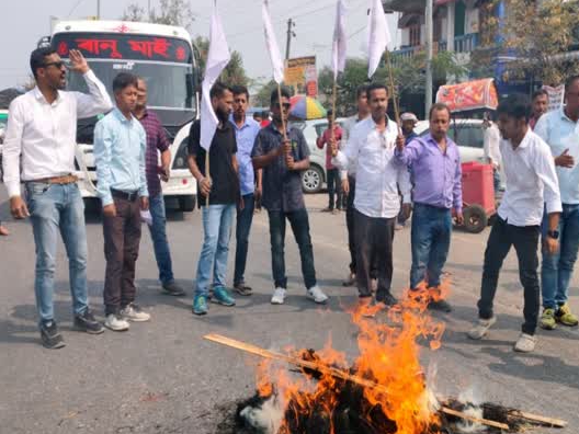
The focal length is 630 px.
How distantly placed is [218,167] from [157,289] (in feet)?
5.46

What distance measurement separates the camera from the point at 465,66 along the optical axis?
82.9 ft

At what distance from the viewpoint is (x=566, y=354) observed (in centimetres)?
470

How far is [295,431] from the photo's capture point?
3.14 metres

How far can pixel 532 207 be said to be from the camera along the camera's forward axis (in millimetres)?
4856

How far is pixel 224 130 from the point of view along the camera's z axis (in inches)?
236

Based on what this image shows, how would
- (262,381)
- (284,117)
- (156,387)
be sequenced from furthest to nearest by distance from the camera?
(284,117) > (156,387) > (262,381)

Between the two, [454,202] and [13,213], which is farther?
[454,202]

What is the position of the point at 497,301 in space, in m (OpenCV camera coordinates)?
(2.06, 0.84, 6.22)

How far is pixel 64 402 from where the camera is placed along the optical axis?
12.6 feet

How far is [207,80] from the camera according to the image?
17.9 ft

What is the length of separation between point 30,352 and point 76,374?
2.27ft

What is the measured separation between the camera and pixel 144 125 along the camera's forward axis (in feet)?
21.4

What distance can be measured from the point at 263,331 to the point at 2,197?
508 inches

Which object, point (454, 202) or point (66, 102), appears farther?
point (454, 202)

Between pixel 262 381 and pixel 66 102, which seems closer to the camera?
pixel 262 381

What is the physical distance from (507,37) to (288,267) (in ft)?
50.0

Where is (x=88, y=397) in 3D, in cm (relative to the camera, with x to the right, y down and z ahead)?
(-123, 110, 391)

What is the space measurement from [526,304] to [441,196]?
1384 millimetres

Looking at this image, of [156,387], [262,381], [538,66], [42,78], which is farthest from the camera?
[538,66]

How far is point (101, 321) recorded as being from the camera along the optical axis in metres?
5.51

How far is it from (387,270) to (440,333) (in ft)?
2.98

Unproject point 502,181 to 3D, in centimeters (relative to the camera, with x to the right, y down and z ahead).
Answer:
(176, -29, 517)
